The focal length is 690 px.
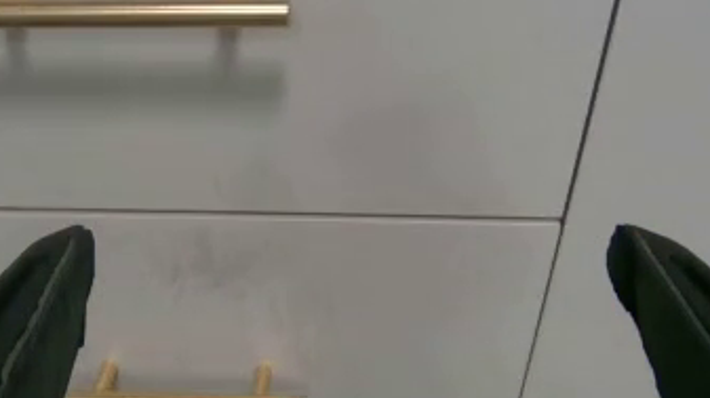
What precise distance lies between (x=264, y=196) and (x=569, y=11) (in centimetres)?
15.1

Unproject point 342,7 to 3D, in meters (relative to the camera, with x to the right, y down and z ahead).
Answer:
(-0.006, -0.073, 0.273)

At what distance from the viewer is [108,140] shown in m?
0.304

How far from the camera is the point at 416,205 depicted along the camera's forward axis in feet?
1.089

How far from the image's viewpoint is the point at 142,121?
0.983ft

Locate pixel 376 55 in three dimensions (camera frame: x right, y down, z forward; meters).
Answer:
(0.007, -0.057, 0.286)

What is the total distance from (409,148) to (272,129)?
2.41 inches

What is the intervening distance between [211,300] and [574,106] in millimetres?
203

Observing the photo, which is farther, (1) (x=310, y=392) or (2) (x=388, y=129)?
(1) (x=310, y=392)

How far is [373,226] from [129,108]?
0.126 metres

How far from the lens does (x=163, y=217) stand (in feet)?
1.087

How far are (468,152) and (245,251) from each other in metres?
0.120

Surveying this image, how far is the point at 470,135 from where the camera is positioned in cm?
31.1

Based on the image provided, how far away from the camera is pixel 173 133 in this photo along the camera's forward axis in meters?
0.304

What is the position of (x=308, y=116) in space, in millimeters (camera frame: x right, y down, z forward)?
(-21, -35, 301)

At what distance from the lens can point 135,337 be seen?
15.01 inches

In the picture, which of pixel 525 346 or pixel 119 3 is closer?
pixel 119 3

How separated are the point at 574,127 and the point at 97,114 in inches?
8.12

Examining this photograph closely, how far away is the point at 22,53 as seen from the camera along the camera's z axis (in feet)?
0.920

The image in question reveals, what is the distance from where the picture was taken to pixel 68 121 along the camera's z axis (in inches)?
11.70

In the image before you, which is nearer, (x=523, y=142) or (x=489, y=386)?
(x=523, y=142)
